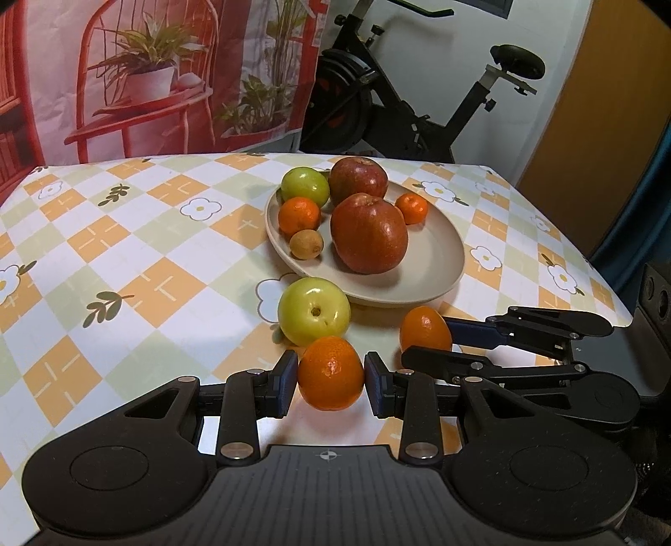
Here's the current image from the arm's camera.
width of the small brown fruit @ column 306, row 245 (centimetres) ... 3
nearer item, the small brown fruit @ column 306, row 245 vs the tangerine @ column 329, row 368 ... tangerine
camera depth of the plate @ column 430, row 270 (centimetres) ... 29
